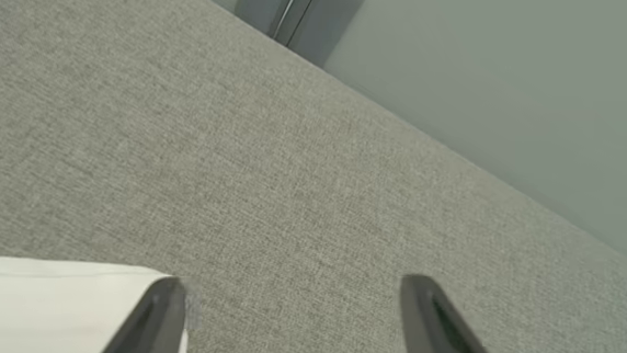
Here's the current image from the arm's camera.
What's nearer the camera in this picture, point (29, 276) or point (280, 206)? point (29, 276)
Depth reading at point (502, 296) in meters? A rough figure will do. 0.24
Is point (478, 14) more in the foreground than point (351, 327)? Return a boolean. false
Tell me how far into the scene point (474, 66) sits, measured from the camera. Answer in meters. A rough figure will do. 0.55
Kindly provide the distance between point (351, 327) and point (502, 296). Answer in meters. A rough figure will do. 0.08
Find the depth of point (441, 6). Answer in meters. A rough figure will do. 0.52
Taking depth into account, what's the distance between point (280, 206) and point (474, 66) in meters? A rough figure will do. 0.40
